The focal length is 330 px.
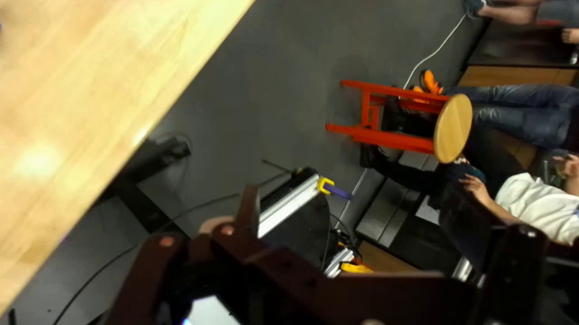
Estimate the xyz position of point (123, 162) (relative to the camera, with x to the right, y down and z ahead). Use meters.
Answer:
(-0.177, -0.001, 0.353)

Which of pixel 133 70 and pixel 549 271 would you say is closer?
pixel 549 271

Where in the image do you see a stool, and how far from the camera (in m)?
(453, 128), 2.108 m

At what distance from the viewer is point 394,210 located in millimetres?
3532

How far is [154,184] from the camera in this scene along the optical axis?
1582mm

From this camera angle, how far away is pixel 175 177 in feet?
5.425

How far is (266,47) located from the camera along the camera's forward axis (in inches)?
73.96

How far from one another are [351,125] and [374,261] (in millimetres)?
1425

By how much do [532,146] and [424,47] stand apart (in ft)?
5.258

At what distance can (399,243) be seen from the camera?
10.631 ft

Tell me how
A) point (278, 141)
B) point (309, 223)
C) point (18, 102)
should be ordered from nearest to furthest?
point (18, 102), point (309, 223), point (278, 141)

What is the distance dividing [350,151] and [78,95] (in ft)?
8.314

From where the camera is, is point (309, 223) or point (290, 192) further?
point (309, 223)

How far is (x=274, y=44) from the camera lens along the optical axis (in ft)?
6.286

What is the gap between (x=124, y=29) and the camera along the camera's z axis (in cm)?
32.3

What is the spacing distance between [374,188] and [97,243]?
2647 mm

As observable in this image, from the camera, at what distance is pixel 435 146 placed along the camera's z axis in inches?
78.99

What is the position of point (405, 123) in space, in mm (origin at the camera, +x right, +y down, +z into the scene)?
(1014, -350, 2905)
